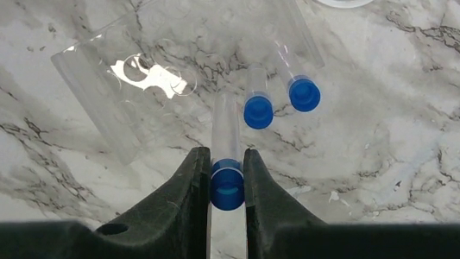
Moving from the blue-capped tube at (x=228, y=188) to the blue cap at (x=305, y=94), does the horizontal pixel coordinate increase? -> Yes.
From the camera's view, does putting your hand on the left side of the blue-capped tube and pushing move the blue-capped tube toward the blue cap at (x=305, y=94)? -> Yes.
